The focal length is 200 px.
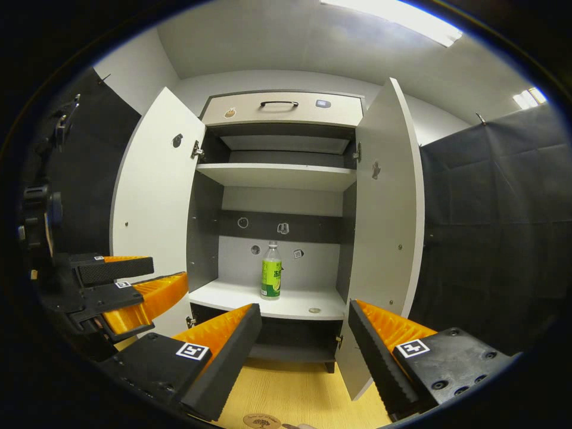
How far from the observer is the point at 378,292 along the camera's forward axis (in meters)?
0.137

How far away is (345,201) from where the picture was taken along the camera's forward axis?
328mm

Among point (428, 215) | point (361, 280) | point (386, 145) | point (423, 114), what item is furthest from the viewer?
point (423, 114)

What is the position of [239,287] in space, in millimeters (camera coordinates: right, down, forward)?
(-89, 152, 322)

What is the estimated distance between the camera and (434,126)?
0.673 metres

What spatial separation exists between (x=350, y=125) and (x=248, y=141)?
18.9 centimetres

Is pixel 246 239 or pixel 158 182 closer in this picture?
pixel 158 182

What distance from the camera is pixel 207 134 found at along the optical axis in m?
0.265

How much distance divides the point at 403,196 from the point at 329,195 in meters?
0.238

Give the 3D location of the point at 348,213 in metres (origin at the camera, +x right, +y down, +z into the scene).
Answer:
(0.104, -0.002, 0.305)

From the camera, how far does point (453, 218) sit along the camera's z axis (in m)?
0.415

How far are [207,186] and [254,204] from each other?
4.00 inches

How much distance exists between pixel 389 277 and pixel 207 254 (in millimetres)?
296

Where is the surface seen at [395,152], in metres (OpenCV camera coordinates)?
(0.087, -0.058, 0.128)

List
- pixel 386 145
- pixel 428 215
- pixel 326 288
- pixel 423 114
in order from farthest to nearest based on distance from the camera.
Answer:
pixel 423 114, pixel 428 215, pixel 326 288, pixel 386 145

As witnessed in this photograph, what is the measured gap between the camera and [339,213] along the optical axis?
1.145 ft

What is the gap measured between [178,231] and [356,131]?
0.970 ft

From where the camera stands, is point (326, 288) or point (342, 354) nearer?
point (342, 354)

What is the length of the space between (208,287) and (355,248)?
256 mm

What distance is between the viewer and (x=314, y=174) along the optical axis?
25.9 centimetres

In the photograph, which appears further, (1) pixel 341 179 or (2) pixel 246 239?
(2) pixel 246 239

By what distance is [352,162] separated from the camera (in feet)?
0.899

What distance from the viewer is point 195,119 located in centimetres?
22.4
